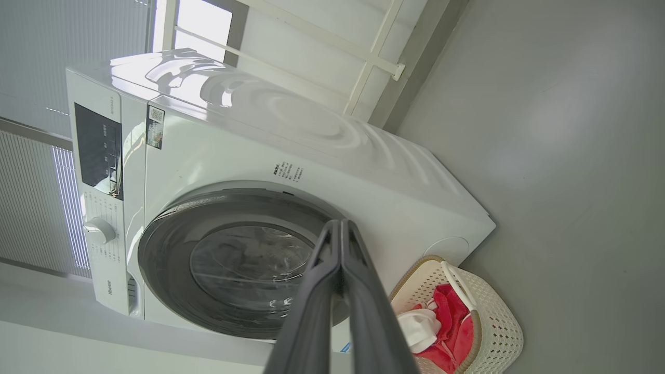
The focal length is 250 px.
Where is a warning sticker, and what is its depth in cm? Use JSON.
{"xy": [287, 172], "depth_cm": 43.6}
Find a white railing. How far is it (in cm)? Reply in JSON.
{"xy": [326, 37], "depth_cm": 104.0}
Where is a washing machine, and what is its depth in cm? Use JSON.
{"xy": [222, 164], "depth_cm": 42.6}
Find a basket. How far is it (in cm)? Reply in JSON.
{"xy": [497, 346], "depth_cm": 35.8}
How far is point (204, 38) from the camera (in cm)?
104.6
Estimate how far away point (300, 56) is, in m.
1.126
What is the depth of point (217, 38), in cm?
106.9
